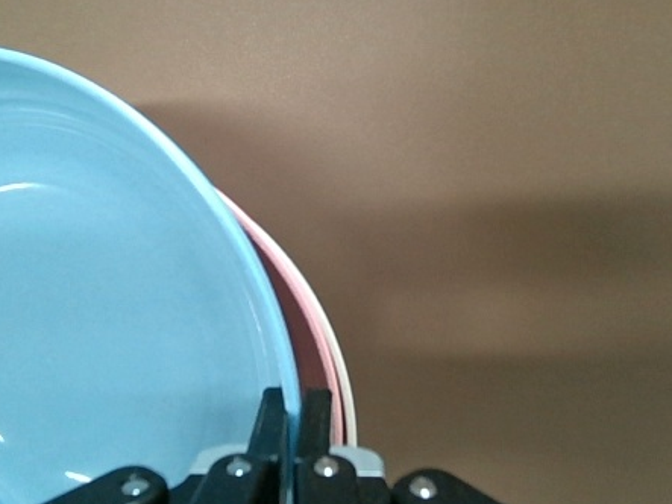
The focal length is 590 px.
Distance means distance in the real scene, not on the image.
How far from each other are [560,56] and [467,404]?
13.4 cm

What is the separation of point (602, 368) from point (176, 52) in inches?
7.94

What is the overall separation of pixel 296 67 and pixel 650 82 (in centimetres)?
12.6

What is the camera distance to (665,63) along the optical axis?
0.197 metres

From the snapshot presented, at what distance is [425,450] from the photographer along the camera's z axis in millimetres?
237

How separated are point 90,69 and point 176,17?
0.137 feet

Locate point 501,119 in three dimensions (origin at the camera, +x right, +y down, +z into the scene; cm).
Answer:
(6.0, -4.8, 20.9)

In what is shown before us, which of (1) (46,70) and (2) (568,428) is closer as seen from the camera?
(1) (46,70)

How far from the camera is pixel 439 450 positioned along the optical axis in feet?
0.775

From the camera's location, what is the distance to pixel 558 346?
221 millimetres

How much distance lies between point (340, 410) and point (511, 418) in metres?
0.072

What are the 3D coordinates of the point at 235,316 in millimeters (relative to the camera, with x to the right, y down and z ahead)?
(-29, 18, 171)

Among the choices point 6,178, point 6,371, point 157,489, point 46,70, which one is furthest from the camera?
point 6,371

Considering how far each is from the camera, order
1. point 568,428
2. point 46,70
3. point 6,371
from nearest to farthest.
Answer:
1. point 46,70
2. point 6,371
3. point 568,428

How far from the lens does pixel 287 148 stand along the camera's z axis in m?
0.224

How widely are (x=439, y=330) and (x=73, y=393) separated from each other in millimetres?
130

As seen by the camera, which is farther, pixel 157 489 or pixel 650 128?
pixel 650 128

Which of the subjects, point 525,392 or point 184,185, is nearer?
point 184,185

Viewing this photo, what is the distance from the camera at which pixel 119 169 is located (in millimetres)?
172

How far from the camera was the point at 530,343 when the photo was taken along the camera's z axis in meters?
0.223

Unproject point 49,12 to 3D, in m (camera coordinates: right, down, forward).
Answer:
(-0.116, -0.096, 0.229)

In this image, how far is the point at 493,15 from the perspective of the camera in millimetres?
203

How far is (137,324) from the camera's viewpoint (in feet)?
0.610
